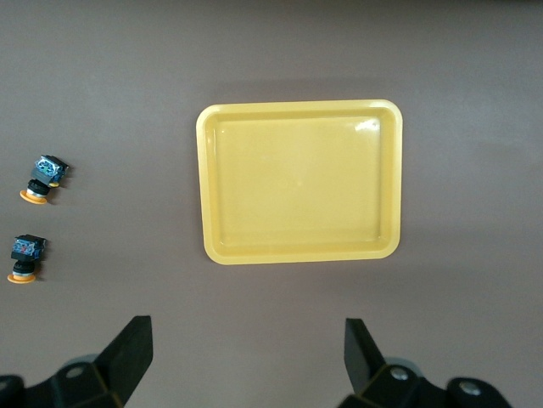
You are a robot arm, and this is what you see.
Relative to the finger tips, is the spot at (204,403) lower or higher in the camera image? lower
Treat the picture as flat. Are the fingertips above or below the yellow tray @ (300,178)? below
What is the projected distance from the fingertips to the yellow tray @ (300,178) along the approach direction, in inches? 16.2 inches
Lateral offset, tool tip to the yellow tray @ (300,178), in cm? right: 6.1 centimeters
